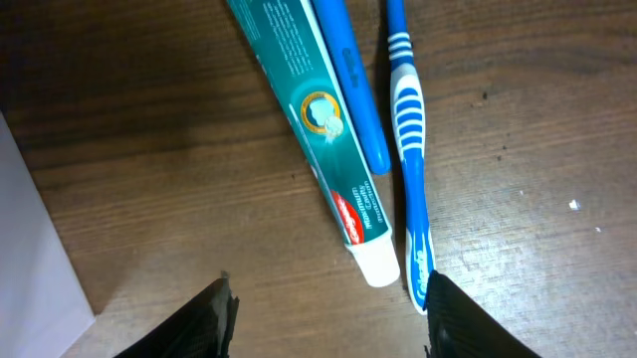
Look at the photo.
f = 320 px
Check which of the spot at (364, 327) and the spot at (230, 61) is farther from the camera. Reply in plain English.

The spot at (364, 327) sits farther back.

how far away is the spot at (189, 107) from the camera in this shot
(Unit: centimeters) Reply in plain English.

It's about 14.1 centimetres away.

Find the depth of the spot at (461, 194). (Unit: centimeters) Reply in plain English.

15.0 centimetres or so.

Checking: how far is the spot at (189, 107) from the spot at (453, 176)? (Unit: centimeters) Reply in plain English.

About 12.3 centimetres, straight-line.

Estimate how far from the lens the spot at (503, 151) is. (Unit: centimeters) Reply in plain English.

14.6 centimetres or so.

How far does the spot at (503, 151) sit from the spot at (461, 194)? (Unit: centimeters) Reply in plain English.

2.6 centimetres or so.

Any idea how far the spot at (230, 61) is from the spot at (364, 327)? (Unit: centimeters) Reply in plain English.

Estimated: 14.5 centimetres.

